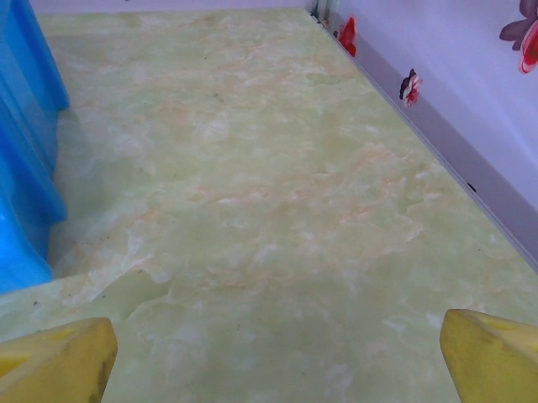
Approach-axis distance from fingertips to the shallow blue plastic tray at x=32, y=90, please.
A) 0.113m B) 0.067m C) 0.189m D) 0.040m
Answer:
C
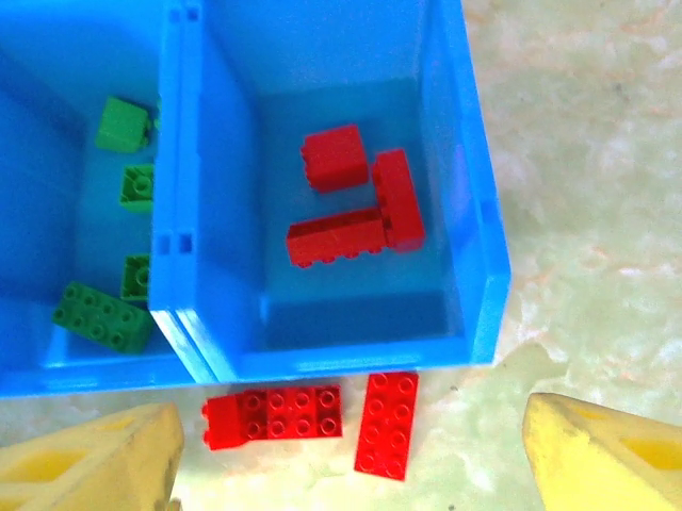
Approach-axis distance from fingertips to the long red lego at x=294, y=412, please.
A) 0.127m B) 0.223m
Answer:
A
